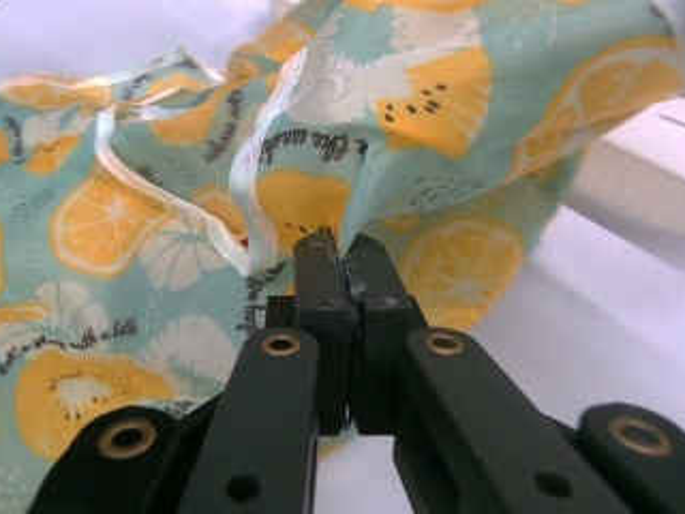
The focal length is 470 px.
**Question:** Tell me whether pixel (341, 388) is closer to the camera than pixel (606, 101). Write 1 for yes and 0 for no.
**Answer:** 1

**Question:** does the camera sit more than 6 centimetres from pixel (407, 324)
Write 1 for yes and 0 for no.
**Answer:** 1

**Question:** pixel (69, 341) vs pixel (279, 217), which is further away
**Answer:** Pixel (69, 341) is further.

**Question:** Measured from the camera, is pixel (210, 63) farther than pixel (480, 183)? Write 1 for yes and 0 for no.
**Answer:** 1

